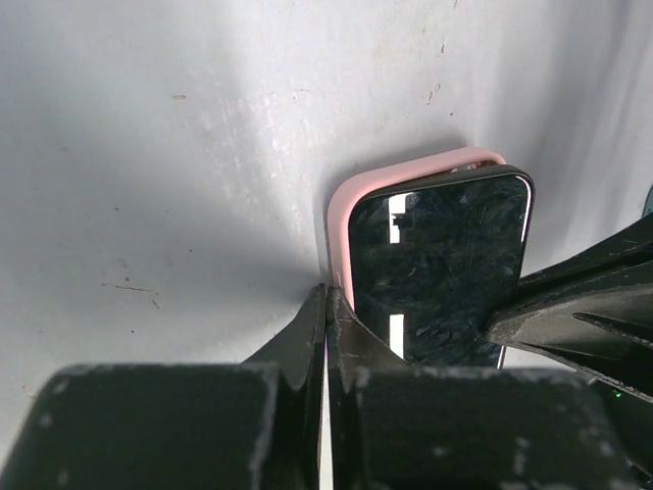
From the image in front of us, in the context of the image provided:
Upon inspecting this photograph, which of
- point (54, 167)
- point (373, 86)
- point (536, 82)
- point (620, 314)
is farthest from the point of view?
point (536, 82)

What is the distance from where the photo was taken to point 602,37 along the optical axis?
194 mm

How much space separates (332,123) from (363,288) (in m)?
0.06

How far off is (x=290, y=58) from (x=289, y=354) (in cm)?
8.5

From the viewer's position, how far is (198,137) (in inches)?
4.40

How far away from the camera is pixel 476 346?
0.588 feet

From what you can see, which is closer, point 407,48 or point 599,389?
point 407,48

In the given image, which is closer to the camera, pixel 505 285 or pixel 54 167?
pixel 54 167

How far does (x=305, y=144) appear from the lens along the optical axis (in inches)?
5.15

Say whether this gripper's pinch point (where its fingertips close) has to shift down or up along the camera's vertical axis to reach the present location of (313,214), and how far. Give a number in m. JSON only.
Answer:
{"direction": "up", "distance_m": 0.030}

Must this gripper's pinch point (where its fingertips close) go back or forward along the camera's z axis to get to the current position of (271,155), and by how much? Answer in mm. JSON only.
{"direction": "back", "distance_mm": 23}

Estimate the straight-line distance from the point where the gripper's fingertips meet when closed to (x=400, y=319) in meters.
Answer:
0.03

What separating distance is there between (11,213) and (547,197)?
0.795 feet

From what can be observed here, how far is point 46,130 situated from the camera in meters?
0.09

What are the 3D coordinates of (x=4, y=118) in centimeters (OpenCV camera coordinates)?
(-7.3, -2.9, 8.8)

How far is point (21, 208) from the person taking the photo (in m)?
0.10

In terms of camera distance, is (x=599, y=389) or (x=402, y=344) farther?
(x=599, y=389)

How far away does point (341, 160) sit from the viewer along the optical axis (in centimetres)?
14.1

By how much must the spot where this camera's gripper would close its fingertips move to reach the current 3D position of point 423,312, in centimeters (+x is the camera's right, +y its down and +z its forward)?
(4.0, 0.9, 1.3)

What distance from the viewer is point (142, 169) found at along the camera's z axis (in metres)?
0.11

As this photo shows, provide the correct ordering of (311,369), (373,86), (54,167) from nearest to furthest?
(311,369) → (54,167) → (373,86)

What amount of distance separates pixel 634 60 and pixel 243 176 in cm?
23.1

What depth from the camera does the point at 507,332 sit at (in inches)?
6.71

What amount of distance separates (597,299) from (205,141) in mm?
155

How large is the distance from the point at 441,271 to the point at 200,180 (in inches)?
3.72

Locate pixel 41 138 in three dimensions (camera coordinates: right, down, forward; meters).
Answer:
(-0.068, -0.026, 0.093)

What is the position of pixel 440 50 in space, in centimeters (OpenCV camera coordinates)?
(4.0, -7.2, 14.5)
